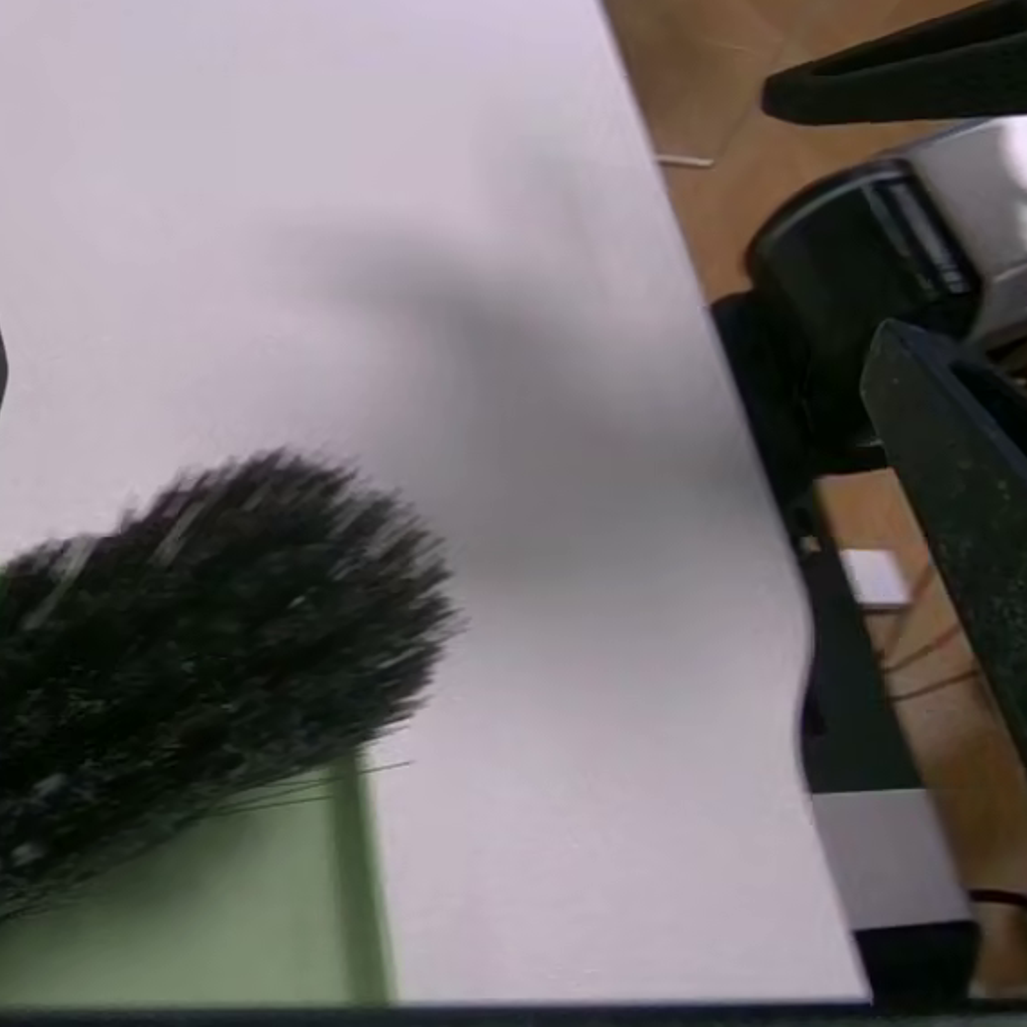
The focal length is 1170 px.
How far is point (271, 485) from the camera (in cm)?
25.2
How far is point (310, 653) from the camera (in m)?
0.230
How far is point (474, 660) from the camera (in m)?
0.323
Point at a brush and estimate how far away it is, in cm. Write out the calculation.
Location: (186, 654)
Opposite edges: (72, 541), (206, 814)
Apparent size = √((206 - 72)² + (814 - 541)²) = 304 px
True size ≈ 5.5 cm
Depth = focal length · true size / apparent size = 1170 · 5.5 / 304 = 21.2 cm
